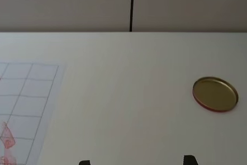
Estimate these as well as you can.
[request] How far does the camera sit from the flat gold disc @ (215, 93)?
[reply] 33.1 cm
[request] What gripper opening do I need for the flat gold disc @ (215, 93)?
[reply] 6.8 cm
